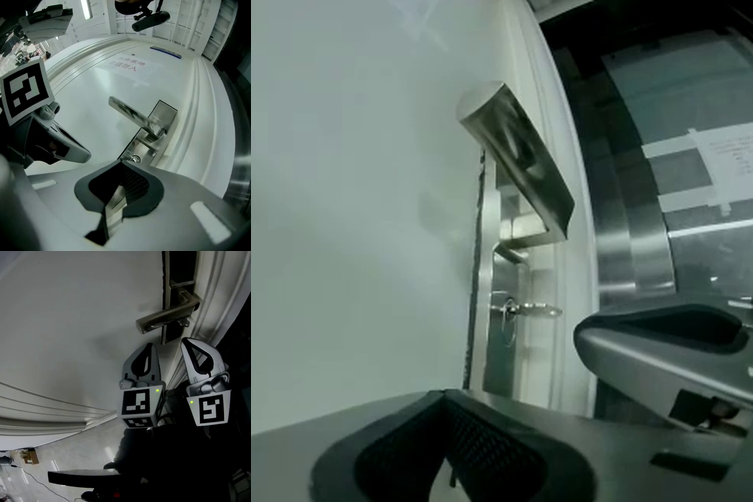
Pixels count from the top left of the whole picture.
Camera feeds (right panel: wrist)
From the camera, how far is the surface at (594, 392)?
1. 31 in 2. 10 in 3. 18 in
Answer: 2.
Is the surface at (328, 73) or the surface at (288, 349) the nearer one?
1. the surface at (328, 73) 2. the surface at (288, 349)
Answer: 2.
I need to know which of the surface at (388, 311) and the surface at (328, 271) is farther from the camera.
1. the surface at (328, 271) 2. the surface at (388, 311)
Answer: 2.
